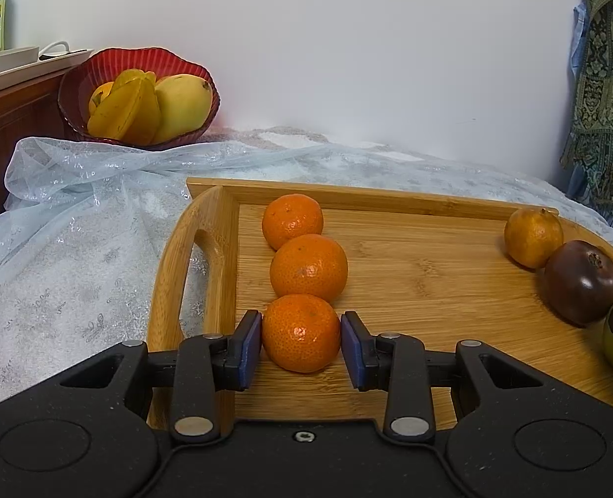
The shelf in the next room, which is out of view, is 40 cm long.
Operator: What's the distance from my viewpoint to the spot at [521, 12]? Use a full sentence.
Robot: The spot at [521, 12] appears at a camera distance of 497 mm.
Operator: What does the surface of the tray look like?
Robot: It has a light brown wood grain with fine lines running along it.
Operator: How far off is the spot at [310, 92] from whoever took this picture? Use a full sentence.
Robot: The estimated depth of the spot at [310, 92] from the camera is 575 mm.
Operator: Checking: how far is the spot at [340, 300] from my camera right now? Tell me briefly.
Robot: The spot at [340, 300] is at a depth of 214 mm.
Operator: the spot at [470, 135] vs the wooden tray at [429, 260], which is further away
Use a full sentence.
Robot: Of the spot at [470, 135] and the wooden tray at [429, 260], the one farther from the camera is the spot at [470, 135].
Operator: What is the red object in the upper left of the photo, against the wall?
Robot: A red bowl of fruit
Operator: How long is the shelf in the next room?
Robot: 40 cm
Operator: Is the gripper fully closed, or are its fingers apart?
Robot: Its fingers are apart, with an orange fruit between them.
